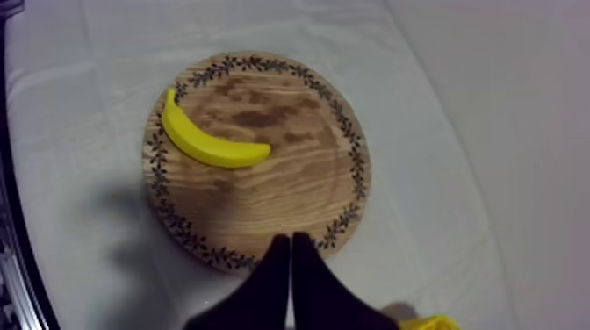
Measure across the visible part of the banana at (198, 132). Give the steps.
Physical span ~ 12.2 cm
Edges: (163, 112), (253, 164)
Span in the image = sqrt((253 - 163)**2 + (164 - 112)**2) = 104 px
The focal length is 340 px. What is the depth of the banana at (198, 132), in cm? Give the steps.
Distance = focal length * physical span / span in the image = 340 * 12.2 / 104 = 39.9 cm
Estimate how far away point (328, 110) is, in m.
0.476
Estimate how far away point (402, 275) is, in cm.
46.5
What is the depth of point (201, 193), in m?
0.386
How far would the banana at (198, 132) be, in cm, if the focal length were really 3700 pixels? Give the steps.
Distance = focal length * physical span / span in the image = 3700 * 12.2 / 104 = 434.0 cm
